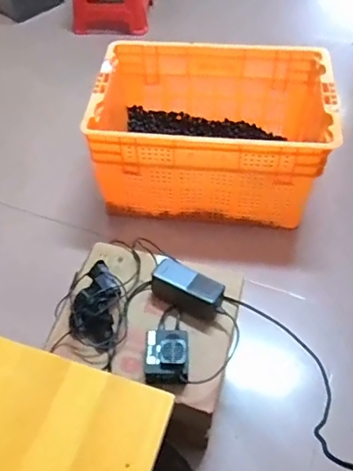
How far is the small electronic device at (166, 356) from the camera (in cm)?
77.8
